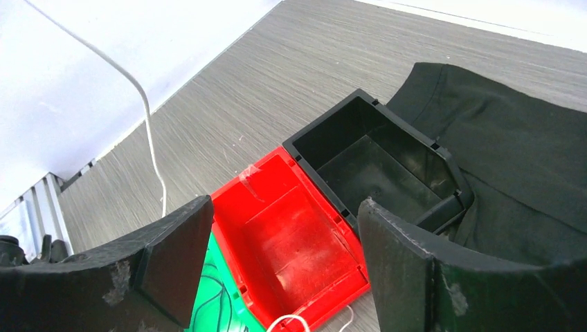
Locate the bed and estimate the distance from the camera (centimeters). can't see any bed
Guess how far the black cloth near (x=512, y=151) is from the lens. approx. 32.5 centimetres
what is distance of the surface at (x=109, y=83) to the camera approx. 63.9 centimetres
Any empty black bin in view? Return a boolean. true
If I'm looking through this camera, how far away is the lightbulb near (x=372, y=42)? no lightbulb in this image
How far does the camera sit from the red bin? approx. 38.4 centimetres
